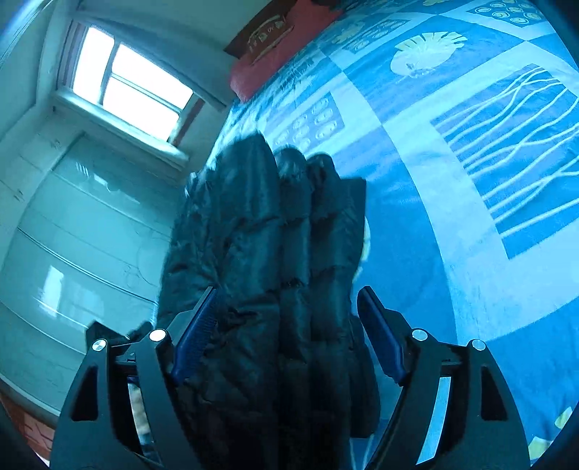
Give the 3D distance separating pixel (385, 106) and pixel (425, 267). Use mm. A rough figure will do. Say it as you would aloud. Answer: One hundred ninety-three millimetres
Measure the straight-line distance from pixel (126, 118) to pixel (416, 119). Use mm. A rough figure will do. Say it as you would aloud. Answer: Two thousand seven hundred twenty-six millimetres
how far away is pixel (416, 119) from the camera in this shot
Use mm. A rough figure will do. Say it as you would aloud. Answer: One hundred seventy-two millimetres
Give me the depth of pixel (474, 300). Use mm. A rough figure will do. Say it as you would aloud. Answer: Ninety-two millimetres
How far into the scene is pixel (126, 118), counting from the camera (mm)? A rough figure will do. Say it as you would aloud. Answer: One thousand seven hundred one millimetres
